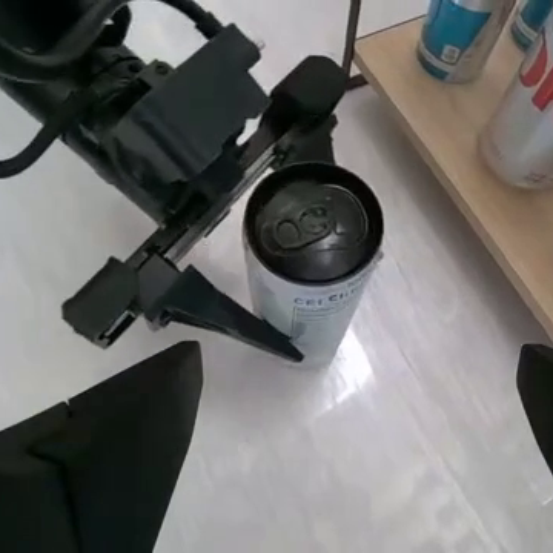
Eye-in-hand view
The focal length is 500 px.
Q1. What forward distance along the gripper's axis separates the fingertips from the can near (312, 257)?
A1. Approximately 3 inches

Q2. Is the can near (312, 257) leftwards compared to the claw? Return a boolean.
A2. True

